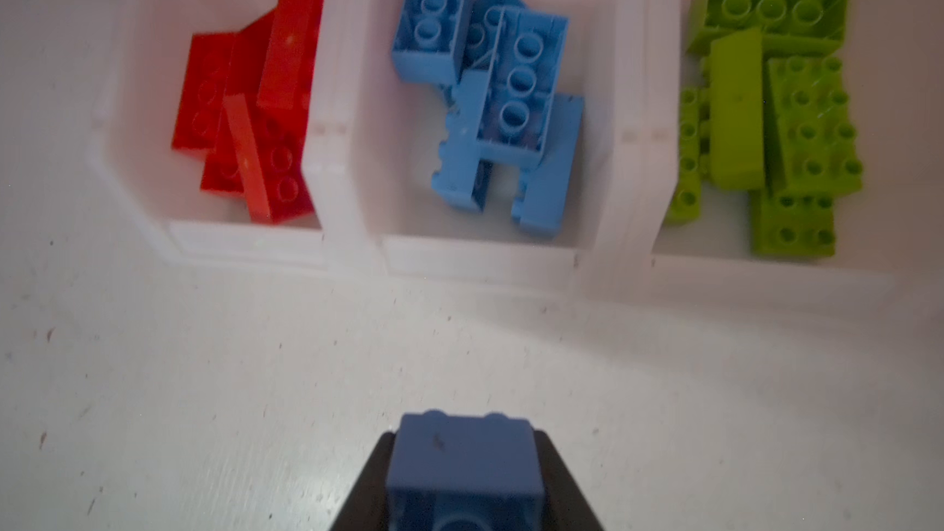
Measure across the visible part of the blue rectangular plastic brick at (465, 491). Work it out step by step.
Real size ≈ 3.1 cm
Edges: (386, 491), (544, 491)
Size in pixels = 544 - 386 = 158 px
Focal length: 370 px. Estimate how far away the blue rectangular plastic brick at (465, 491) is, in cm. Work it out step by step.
Depth = focal length * real size / size in pixels = 370 * 3.1 / 158 = 7.3 cm
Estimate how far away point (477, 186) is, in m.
0.187
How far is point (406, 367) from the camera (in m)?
0.213
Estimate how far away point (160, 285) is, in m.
0.246
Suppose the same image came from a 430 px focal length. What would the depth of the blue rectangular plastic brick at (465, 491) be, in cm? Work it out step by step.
Depth = focal length * real size / size in pixels = 430 * 3.1 / 158 = 8.4 cm
